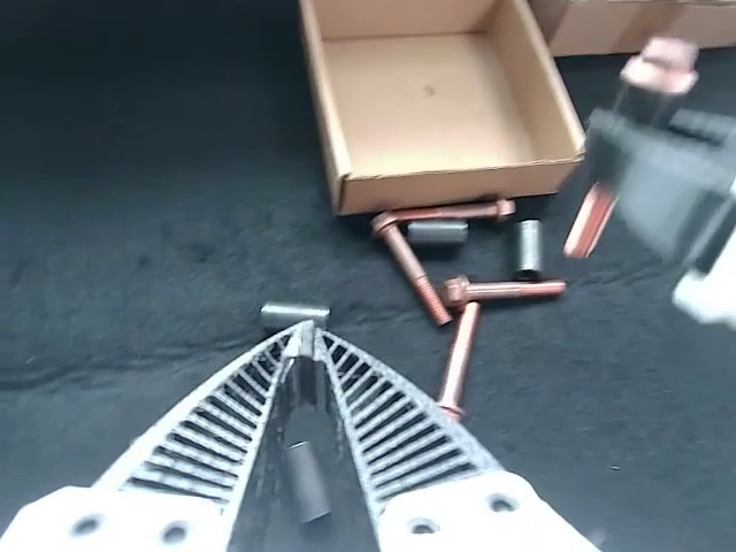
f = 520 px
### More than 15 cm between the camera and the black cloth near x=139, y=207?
yes

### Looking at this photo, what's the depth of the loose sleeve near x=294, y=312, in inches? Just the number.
10.3

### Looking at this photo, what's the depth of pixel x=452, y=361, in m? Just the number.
0.270

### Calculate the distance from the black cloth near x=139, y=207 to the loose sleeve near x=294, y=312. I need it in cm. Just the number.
9.8

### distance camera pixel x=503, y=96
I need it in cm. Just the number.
34.2

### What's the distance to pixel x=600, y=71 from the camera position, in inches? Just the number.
15.0

